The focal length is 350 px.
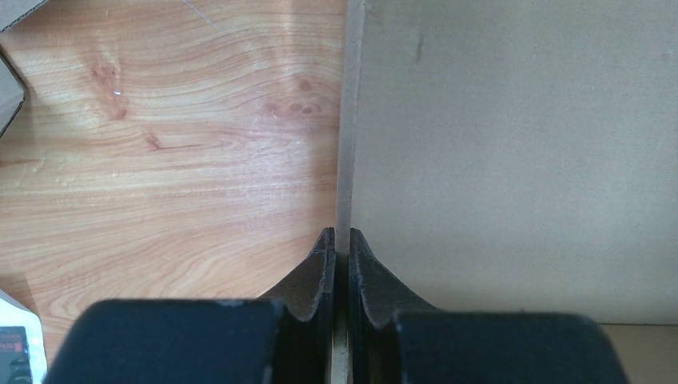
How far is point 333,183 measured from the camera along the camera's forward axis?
173 millimetres

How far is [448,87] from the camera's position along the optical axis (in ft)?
0.519

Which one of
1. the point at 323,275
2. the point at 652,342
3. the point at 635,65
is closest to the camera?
the point at 323,275

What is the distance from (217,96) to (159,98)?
27mm

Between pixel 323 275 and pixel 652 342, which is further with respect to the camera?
pixel 652 342

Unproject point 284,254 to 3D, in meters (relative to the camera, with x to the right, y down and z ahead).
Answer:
(-0.032, 0.031, 0.182)

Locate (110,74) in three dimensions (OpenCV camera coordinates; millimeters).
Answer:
(-108, -56, 157)

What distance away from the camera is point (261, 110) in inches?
6.42

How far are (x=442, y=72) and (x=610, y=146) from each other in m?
0.092

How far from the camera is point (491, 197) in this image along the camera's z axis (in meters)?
0.173

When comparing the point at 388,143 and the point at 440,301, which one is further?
the point at 440,301

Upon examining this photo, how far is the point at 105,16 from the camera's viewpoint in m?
0.151

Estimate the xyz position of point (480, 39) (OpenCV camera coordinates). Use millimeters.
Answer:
(60, -69, 153)

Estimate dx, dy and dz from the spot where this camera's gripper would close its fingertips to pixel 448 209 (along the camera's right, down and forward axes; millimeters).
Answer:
(53, -11, 25)

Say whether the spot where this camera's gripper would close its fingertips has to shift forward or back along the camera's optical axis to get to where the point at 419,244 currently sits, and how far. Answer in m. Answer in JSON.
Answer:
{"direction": "forward", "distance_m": 0.030}

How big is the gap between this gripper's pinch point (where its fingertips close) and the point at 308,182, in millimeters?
38

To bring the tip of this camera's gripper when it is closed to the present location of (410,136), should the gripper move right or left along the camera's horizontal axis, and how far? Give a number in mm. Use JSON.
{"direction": "right", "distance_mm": 32}

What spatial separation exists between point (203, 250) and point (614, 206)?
21.4 centimetres

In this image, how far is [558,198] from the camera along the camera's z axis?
0.174m

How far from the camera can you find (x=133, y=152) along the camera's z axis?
167 millimetres

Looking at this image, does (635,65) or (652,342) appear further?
(652,342)

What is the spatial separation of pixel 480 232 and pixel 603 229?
0.066m

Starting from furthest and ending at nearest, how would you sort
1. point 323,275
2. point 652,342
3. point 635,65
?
point 652,342, point 635,65, point 323,275

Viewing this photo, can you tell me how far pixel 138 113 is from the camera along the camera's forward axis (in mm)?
162

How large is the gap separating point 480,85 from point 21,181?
0.227 m

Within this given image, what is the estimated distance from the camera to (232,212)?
0.577ft

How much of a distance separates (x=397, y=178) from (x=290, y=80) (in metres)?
0.069
